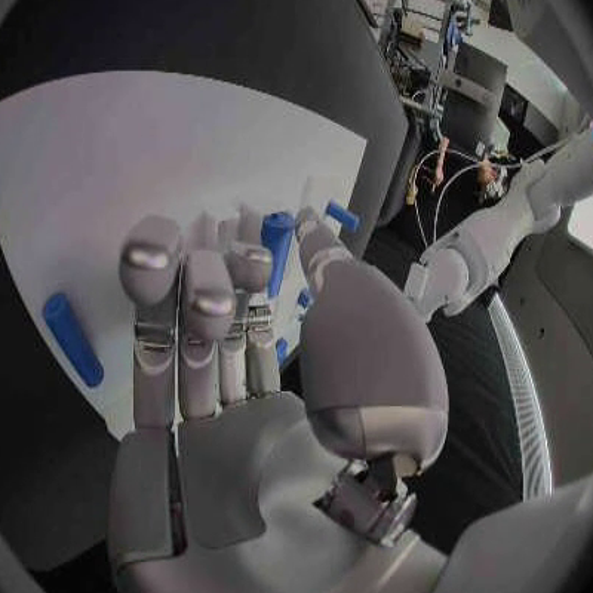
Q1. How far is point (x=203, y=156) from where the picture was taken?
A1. 10 cm

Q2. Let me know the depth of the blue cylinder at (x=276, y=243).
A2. 14 cm

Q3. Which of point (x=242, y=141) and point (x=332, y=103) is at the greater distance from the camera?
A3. point (x=332, y=103)

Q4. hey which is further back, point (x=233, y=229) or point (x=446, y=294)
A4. point (x=446, y=294)

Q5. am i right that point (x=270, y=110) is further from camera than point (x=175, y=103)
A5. yes

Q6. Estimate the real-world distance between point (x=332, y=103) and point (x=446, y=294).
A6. 28 cm

